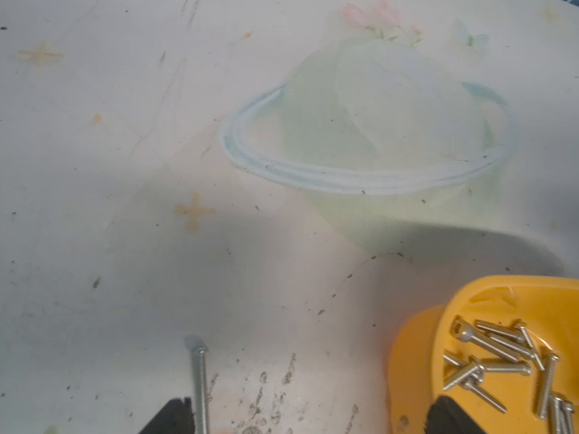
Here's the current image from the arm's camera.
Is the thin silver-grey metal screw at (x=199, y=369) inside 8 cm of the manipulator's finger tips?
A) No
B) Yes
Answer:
A
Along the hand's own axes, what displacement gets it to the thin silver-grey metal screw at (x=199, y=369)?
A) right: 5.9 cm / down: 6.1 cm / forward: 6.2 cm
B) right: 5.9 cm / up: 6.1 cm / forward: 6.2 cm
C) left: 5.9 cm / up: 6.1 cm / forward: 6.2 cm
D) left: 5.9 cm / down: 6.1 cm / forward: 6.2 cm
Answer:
D
